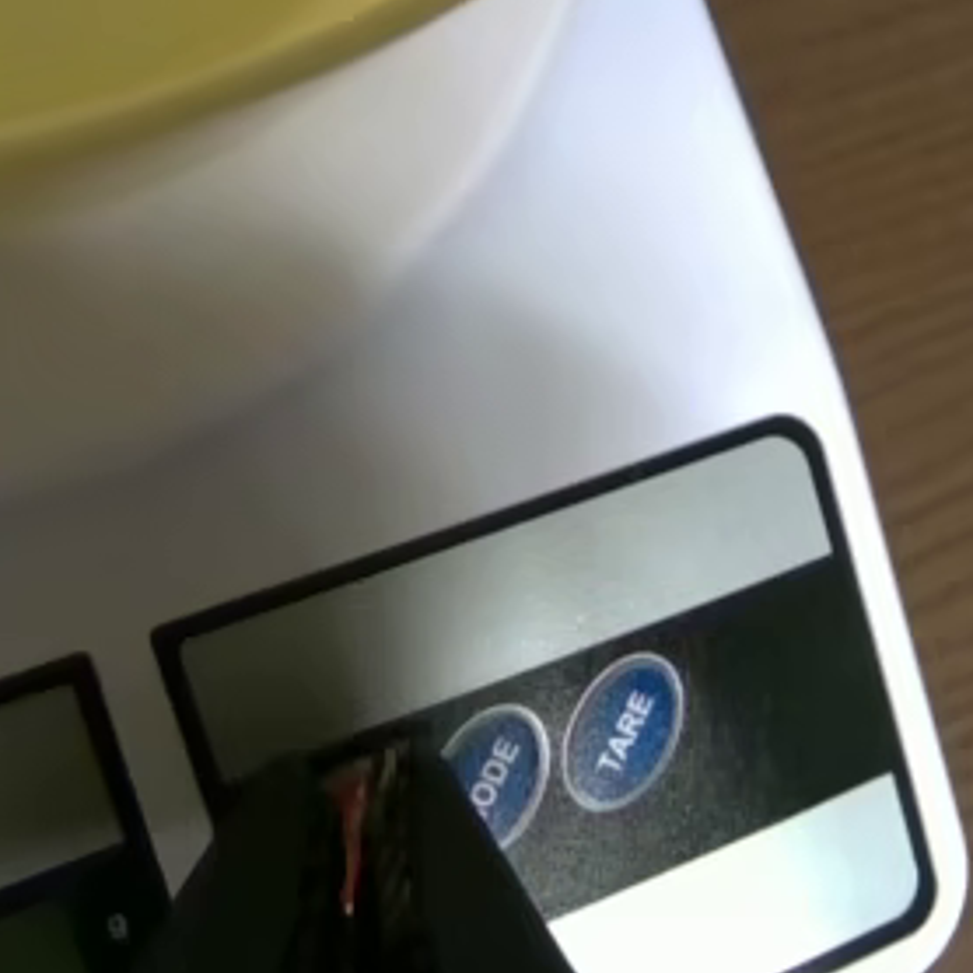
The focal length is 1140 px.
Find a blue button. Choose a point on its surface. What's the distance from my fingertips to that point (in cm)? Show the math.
Where the fingertips would meet: pixel (352, 830), depth ≈ 9.5 cm
Blue button: pixel (621, 740), depth ≈ 10.9 cm
Ahead = object depth - fingertip depth = 10.9 - 9.5 = 1.4 cm
Right of the fingertips ≈ 2.6 cm
Down from the fingertips ≈ -0.4 cm
Total distance = sqrt(ahead^2 + right^2 + down^2) = sqrt(1.4^2 + 2.6^2 + (-0.4)^2) = 3.0 cm
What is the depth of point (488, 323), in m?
0.108
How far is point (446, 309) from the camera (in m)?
0.107
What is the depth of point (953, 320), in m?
0.143
